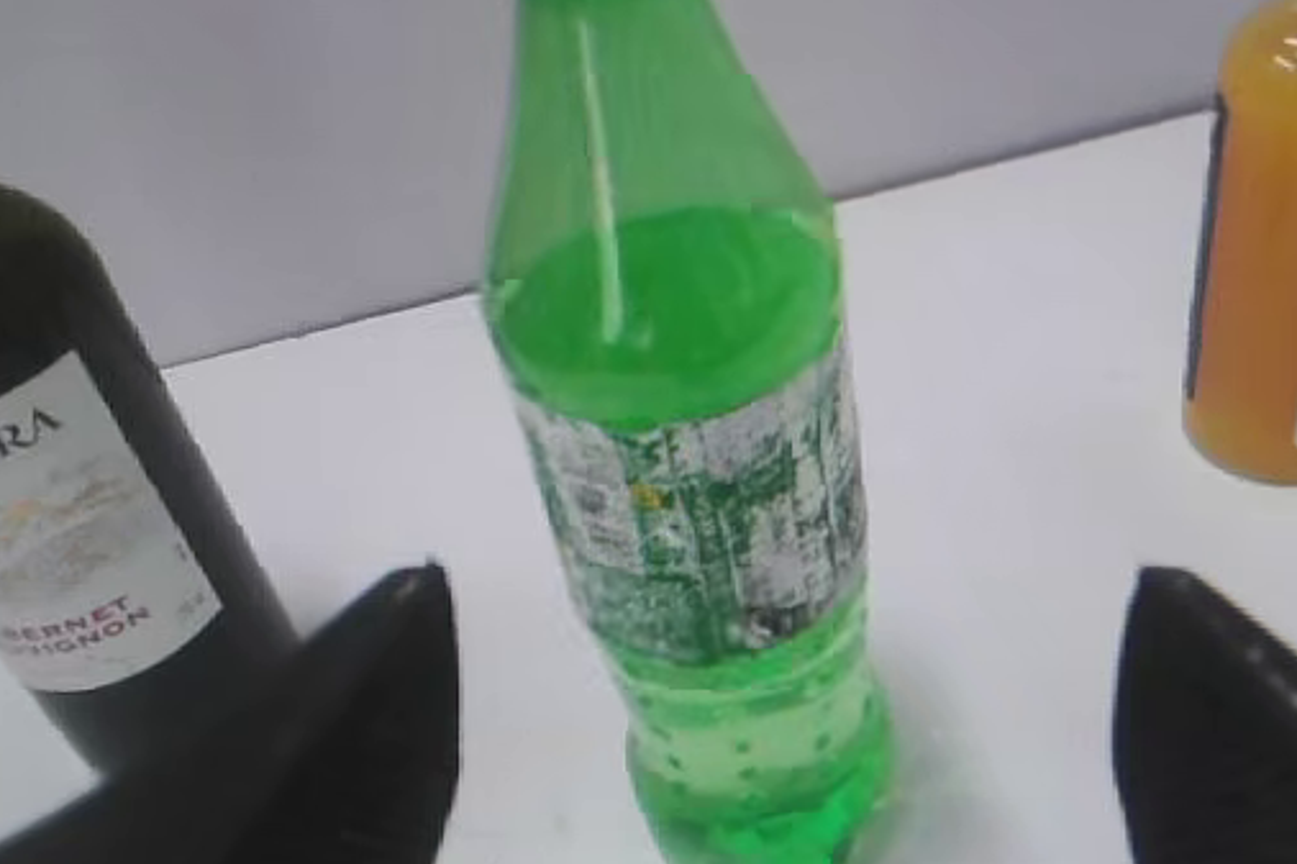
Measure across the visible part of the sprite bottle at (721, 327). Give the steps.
True span ≈ 6.1 cm
Edge pixels: (495, 352), (844, 315)
Span in pixels = √((844 - 495)² + (352 - 315)²) = 351 px
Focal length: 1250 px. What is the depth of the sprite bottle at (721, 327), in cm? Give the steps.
Depth = focal length × true span / span in pixels = 1250 × 6.1 / 351 = 21.7 cm
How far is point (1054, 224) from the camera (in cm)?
51.2
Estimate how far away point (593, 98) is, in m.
0.188
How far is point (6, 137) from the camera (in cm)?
42.5
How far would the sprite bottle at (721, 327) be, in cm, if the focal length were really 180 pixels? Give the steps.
Depth = focal length × true span / span in pixels = 180 × 6.1 / 351 = 3.1 cm
